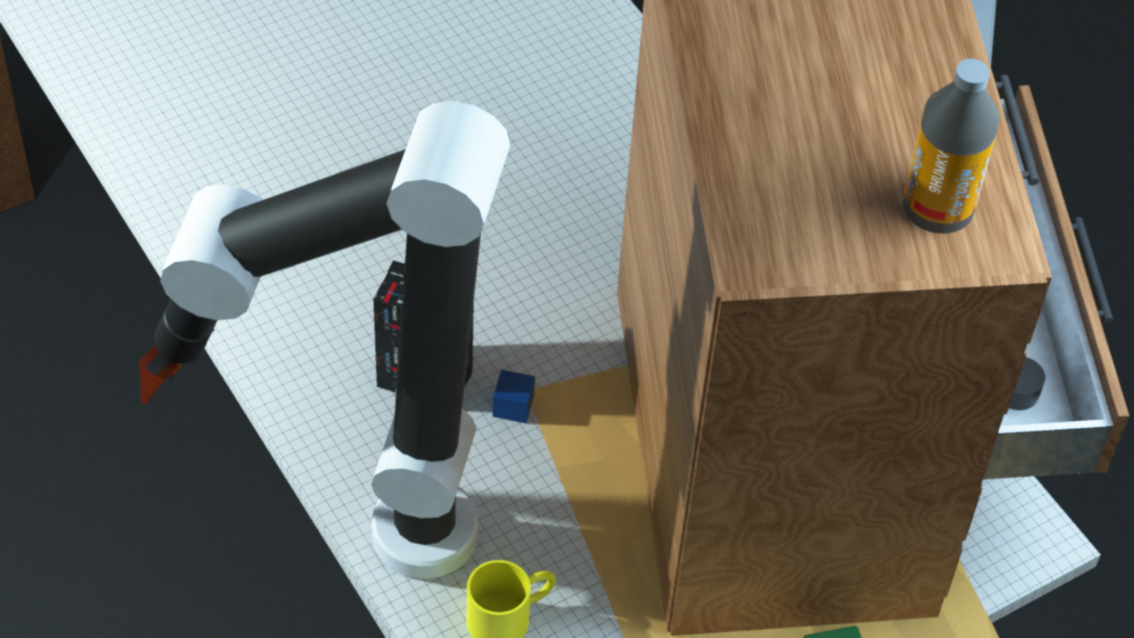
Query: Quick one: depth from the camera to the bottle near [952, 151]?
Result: 2.15 meters
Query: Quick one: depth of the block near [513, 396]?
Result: 2.82 meters
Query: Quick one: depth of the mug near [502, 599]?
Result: 2.69 meters
